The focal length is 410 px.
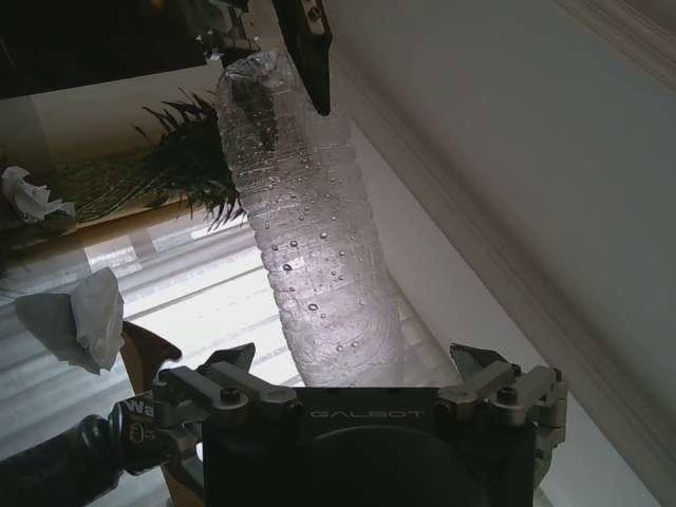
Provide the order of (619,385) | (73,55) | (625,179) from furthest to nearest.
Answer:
(73,55), (619,385), (625,179)

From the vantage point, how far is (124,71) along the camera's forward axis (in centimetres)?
215.2

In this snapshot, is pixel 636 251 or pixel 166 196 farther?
pixel 166 196

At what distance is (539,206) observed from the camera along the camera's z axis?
5.834 feet

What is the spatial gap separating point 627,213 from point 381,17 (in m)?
1.54

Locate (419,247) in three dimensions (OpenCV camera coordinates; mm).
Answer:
(466, -46, 2256)

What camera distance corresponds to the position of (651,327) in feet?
5.09

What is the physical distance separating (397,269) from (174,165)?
4.616 ft

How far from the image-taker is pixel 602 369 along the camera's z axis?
173.5cm

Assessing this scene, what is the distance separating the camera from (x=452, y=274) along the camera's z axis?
2.09 m

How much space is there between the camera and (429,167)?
219.2 cm

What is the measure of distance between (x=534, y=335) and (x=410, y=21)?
1596 millimetres

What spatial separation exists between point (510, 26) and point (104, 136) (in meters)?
2.40

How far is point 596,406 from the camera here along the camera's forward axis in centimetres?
166.0

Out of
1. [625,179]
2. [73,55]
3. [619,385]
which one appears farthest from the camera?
[73,55]

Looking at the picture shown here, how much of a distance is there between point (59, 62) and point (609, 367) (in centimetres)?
290.9

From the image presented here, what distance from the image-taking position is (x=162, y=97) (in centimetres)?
261.2

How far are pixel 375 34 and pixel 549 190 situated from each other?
1.29m

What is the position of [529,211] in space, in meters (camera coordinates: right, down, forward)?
(0.869, -0.198, 1.832)

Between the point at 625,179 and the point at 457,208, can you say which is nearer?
the point at 625,179

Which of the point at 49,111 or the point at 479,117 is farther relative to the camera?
the point at 49,111

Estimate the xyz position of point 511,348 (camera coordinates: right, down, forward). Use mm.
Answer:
(817, 424, 1896)

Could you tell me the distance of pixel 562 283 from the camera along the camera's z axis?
182.4 cm
